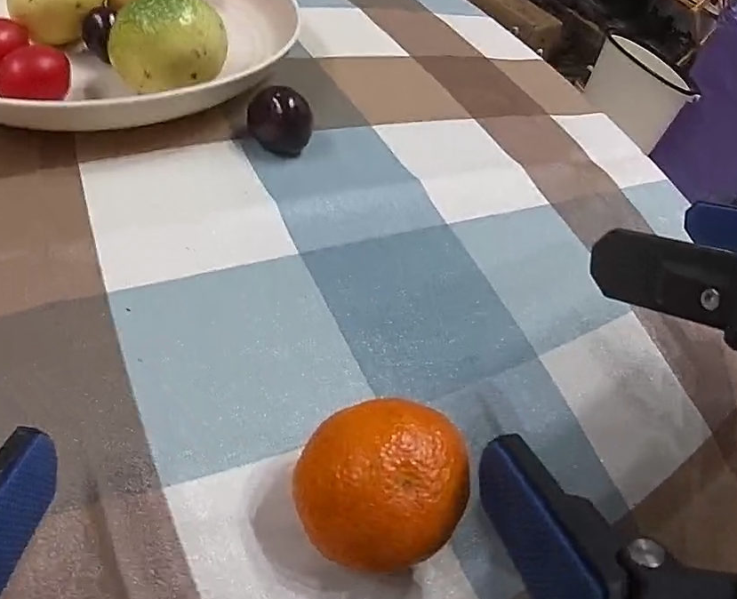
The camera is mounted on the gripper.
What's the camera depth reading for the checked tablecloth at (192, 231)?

approx. 7.0 inches

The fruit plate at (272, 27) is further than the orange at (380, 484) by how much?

approx. 6.0 inches

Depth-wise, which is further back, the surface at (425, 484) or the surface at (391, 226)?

the surface at (391, 226)

